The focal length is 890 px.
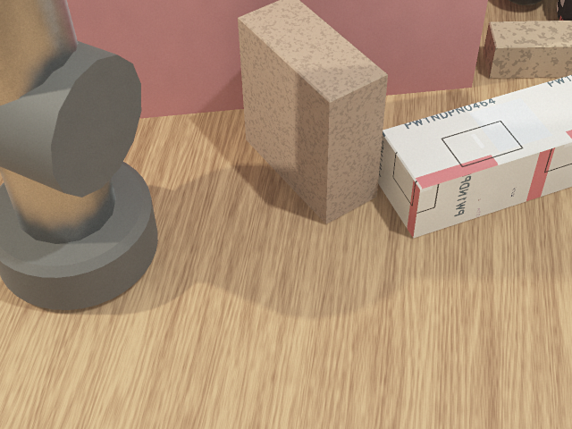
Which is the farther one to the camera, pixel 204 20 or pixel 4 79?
pixel 204 20

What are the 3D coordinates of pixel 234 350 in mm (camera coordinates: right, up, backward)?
(-25, -67, -437)

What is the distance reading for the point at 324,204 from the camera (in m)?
0.48

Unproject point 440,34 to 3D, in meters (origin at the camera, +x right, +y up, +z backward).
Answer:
(0.091, 0.107, -0.528)

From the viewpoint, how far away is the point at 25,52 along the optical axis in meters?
0.35

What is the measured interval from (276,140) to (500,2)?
0.745ft

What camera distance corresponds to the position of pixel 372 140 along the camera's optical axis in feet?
1.52

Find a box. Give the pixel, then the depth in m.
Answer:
(312, 106), 0.440 m

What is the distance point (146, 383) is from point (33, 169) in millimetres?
118

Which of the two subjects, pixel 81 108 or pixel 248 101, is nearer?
pixel 81 108

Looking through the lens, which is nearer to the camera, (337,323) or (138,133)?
(337,323)

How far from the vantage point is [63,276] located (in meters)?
0.43

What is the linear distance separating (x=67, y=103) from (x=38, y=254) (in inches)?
3.98

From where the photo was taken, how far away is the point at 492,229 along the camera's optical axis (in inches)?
19.14

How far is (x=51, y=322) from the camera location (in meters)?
0.45

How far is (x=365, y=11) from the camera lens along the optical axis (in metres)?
0.51

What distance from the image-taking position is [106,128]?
1.302 ft

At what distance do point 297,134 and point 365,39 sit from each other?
92 mm
